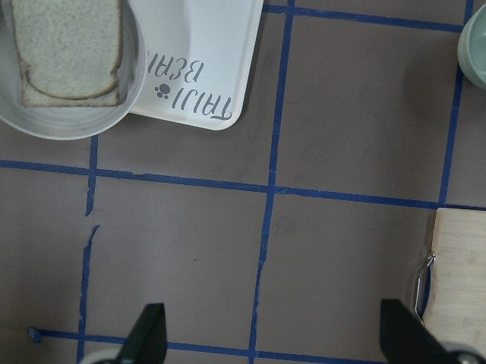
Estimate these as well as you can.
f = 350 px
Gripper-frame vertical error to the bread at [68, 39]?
up by 19.6 centimeters
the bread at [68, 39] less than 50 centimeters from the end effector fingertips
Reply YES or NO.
YES
